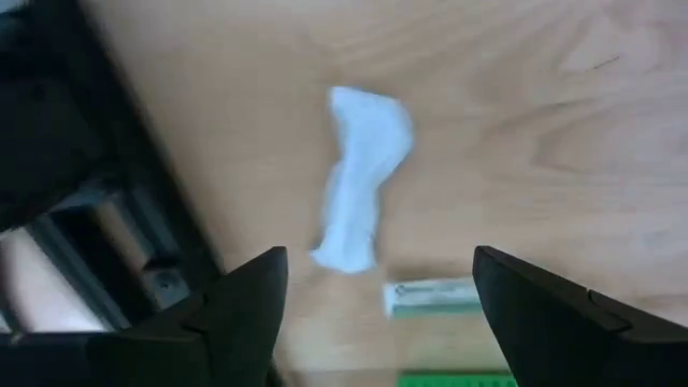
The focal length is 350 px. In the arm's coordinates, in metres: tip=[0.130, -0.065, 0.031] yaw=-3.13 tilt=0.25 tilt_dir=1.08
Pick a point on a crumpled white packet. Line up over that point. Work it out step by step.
Crumpled white packet: at (360, 176)
Going straight down, the gripper lands at: (383, 197)
Offset right in the image ~ -0.009 m
Offset up in the image ~ 0.012 m
Image right, in the arm's axes = (cos(yaw), sin(yaw)) = (cos(-3.13), sin(-3.13)) = (-1.000, -0.012)
Image up, in the arm's axes = (-sin(yaw), cos(yaw)) = (0.012, -1.000)
Move = offset right * image right + offset up * image up = -0.009 * (-1.000, -0.012) + 0.012 * (0.012, -1.000) = (0.009, -0.012) m
Target = tip + move = (0.130, -0.065) + (0.009, -0.012) = (0.139, -0.077) m
Length of the move = sqrt(0.009**2 + (-0.012)**2) = 0.015 m
Lined up before the move (within 0.02 m)? 0.015 < 0.02, so yes
